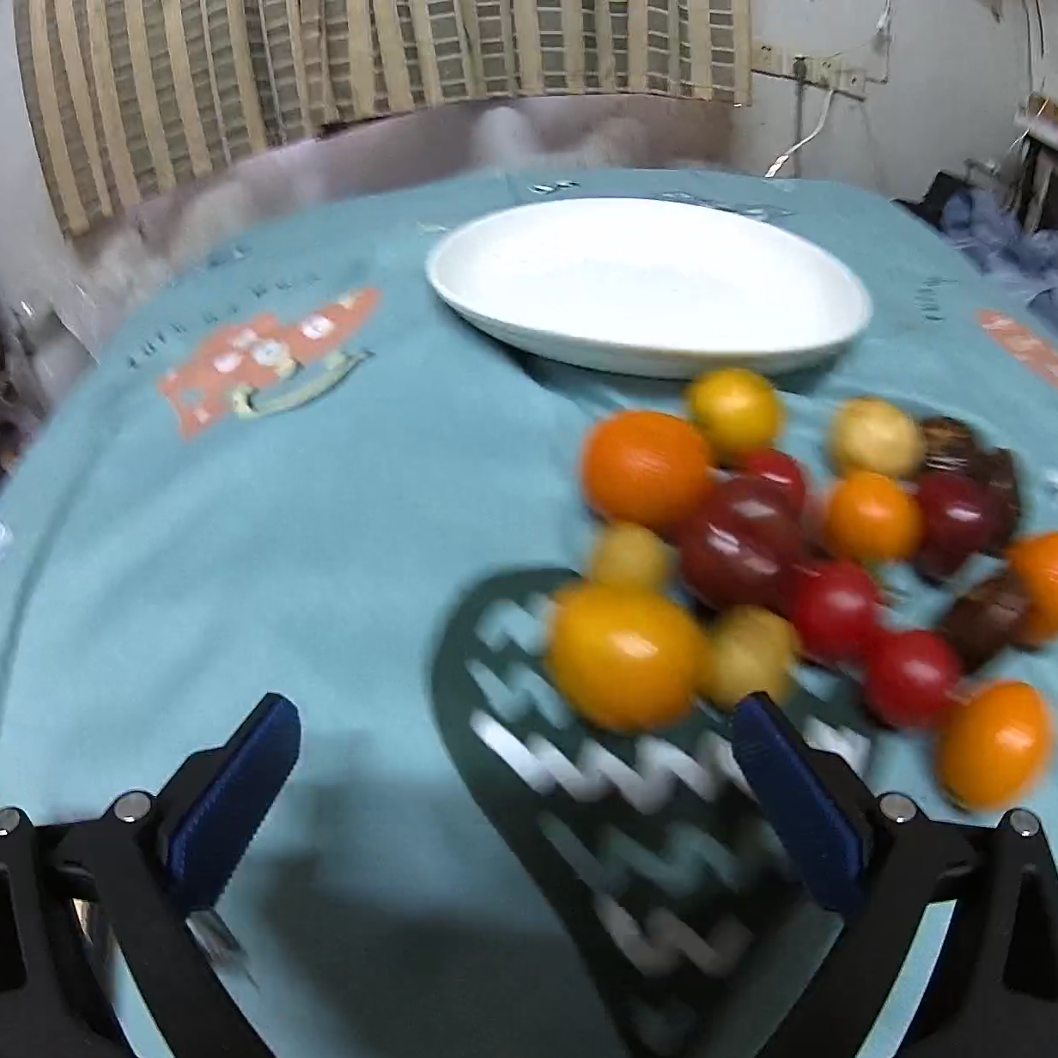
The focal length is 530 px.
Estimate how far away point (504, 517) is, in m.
0.18
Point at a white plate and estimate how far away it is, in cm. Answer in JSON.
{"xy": [611, 284], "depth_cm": 29.6}
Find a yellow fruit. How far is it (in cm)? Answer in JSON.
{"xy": [873, 435], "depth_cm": 16.4}
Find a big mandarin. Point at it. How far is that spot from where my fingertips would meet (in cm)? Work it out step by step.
Where the fingertips would meet: pixel (512, 682), depth ≈ 13.1 cm
Big mandarin: pixel (625, 653), depth ≈ 11.7 cm
Forward = object depth - fingertip depth = 11.7 - 13.1 = -1.4 cm
Right of the fingertips ≈ 2.6 cm
Down from the fingertips ≈ -1.0 cm
Total distance = √(forward² + right² + down²) = √((-1.4)² + 2.6² + (-1.0)²) = 3.1 cm
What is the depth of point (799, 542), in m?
0.14
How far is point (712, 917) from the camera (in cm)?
9.5
